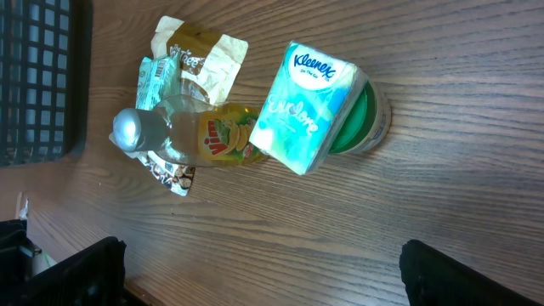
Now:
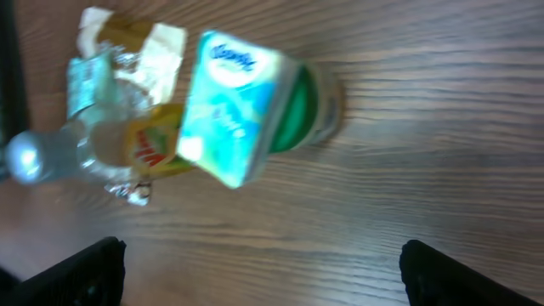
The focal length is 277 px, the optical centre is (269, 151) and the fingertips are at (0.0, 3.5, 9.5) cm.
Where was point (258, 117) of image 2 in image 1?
[329, 116]
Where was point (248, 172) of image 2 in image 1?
[312, 162]
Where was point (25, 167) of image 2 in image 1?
[126, 136]
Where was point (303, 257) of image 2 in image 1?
[333, 260]
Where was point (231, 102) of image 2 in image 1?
[308, 101]
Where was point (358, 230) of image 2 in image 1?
[391, 238]
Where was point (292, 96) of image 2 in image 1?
[356, 104]
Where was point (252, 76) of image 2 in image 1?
[330, 81]
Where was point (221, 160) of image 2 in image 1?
[291, 149]
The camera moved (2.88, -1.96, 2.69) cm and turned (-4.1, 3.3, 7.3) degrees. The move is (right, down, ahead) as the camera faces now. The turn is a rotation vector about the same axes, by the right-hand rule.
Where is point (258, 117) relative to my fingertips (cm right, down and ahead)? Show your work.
Match in image 1: (329, 116)
Lens distortion: small
Corrected for the turn = (329, 116) rotated by (4.1, -3.3, -7.3) degrees = (307, 90)
Disparity in x = 307 - 258 = 49 px
Pixels from centre = 307 - 269 = 38 px
Depth = (focal length * move right - pixels from centre * move ahead) / disparity = (277 * 2.88 - 38 * 2.69) / 49 = (797.76 - 102.22) / 49 = 695.54 / 49 = 14.2 cm
Right of the camera = (x - centre x) * depth / focal length = (258 - 269) * 14.2 / 277 = -0.6 cm
Down from the camera = (y - centre y) * depth / focal length = (117 - 151) * 14.2 / 277 = -1.7 cm
From the fingertips = (right, down, depth) - fingertips = (-0.6, -1.7, 14.2) - (0.0, 3.5, 9.5) = (-0.6, -5.2, 4.7) cm
Would the fingertips close on that exact spot? no
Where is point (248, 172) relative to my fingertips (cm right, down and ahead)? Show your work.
Match in image 1: (312, 162)
Lens distortion: small
Corrected for the turn = (312, 162) rotated by (4.1, -3.3, -7.3) degrees = (296, 138)
Disparity in x = 296 - 248 = 48 px
Pixels from centre = 296 - 269 = 27 px
Depth = (focal length * move right - pixels from centre * move ahead) / disparity = (277 * 2.88 - 27 * 2.69) / 48 = (797.76 - 72.63) / 48 = 725.13 / 48 = 15.1 cm
Right of the camera = (x - centre x) * depth / focal length = (248 - 269) * 15.1 / 277 = -1.1 cm
Down from the camera = (y - centre y) * depth / focal length = (172 - 151) * 15.1 / 277 = 1.1 cm
From the fingertips = (right, down, depth) - fingertips = (-1.1, 1.1, 15.1) - (0.0, 3.5, 9.5) = (-1.1, -2.4, 5.6) cm
Would the fingertips close on that exact spot? no
